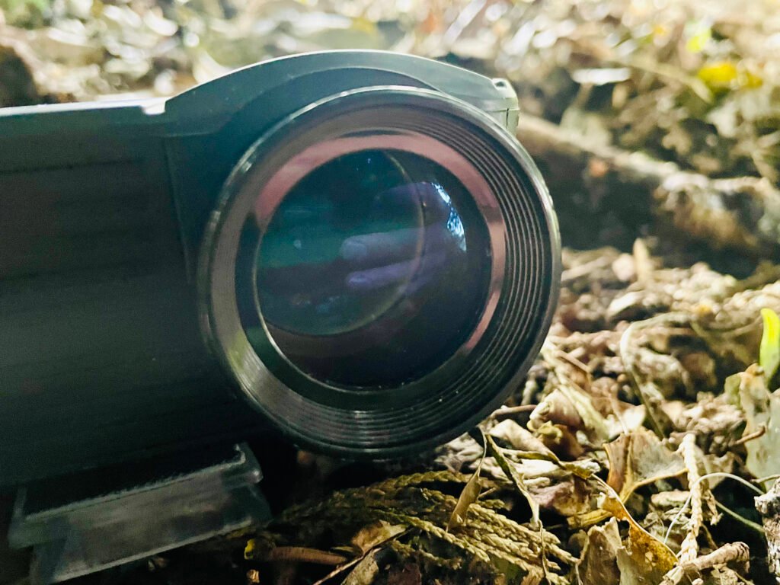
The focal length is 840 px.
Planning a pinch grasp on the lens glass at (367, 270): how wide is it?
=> Approx. 4.0 centimetres
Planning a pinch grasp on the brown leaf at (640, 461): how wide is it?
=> Approx. 1.1 centimetres
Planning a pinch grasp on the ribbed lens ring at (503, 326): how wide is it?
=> Approx. 5.0 centimetres
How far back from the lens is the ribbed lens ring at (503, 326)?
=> Approx. 12.3 centimetres
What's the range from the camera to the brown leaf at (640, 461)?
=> Approx. 12.7 centimetres
